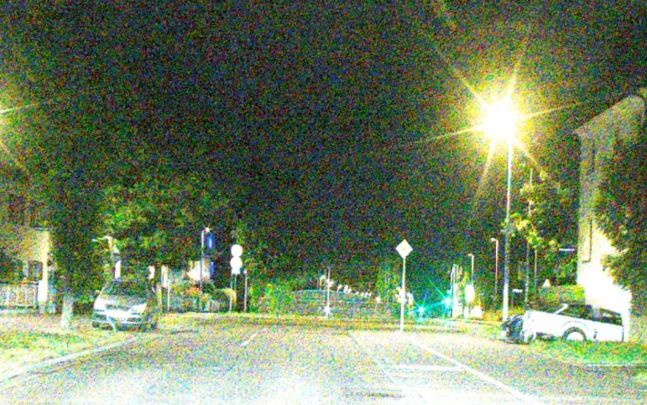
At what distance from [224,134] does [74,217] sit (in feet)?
90.7

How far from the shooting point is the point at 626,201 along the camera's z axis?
100ft

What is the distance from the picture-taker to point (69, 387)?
60.9 ft

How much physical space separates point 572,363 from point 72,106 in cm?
1316

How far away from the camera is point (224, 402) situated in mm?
17188

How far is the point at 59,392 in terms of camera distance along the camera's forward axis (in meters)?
17.9

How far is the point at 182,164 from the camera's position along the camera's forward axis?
48378 mm

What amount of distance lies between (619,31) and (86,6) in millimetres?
21083

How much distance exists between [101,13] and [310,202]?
4761cm

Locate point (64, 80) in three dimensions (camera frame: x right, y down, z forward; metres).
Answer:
(-5.49, -2.45, 28.85)

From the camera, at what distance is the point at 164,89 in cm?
5764

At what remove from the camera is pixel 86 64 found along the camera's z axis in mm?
28989

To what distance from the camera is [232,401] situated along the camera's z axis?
1731 cm

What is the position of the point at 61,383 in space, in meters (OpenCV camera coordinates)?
(-3.69, 2.43, 19.01)

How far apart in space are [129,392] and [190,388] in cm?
119

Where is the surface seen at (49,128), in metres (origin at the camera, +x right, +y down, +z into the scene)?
(-6.23, -1.58, 30.92)

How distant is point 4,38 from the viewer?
2978 cm

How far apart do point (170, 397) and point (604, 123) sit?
3014cm
